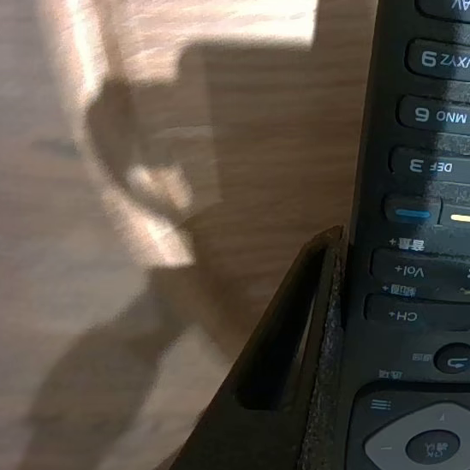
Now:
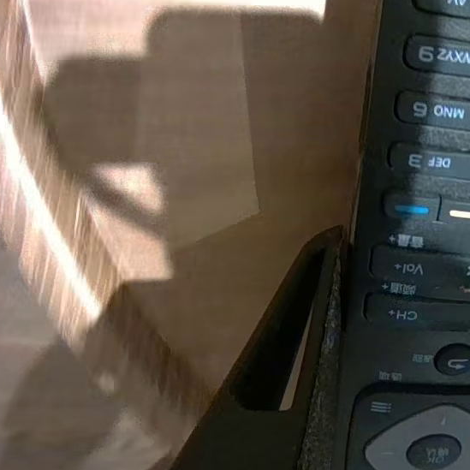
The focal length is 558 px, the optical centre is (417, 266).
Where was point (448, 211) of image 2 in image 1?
moved
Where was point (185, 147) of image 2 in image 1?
[206, 151]
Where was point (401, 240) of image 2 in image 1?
moved
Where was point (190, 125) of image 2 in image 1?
[210, 132]
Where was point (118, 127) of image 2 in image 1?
[152, 135]
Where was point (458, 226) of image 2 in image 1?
moved
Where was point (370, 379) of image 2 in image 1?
on the gripper
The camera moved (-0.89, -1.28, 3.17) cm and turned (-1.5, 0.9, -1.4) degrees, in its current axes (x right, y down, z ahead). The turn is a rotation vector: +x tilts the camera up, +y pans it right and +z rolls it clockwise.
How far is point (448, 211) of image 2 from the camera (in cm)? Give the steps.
Match in image 1: it moved, so can't triangulate
Depth by eye ~ 10.0 cm
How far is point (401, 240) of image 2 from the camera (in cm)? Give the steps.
Match in image 1: it moved, so can't triangulate
Depth by eye ~ 10.1 cm
